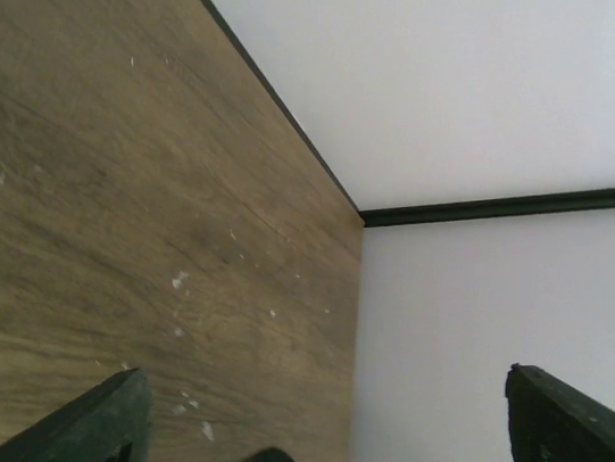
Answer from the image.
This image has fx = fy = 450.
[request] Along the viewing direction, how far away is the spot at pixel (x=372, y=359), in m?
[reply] 0.845
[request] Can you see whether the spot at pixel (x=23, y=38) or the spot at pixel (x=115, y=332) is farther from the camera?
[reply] spot at pixel (x=115, y=332)
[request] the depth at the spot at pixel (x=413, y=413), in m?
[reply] 0.777
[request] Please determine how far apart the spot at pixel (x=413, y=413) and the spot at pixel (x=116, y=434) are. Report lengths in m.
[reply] 0.786
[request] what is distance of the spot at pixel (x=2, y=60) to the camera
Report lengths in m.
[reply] 0.279
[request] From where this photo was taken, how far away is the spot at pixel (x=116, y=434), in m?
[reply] 0.080
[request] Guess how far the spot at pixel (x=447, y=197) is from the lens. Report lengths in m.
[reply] 0.872
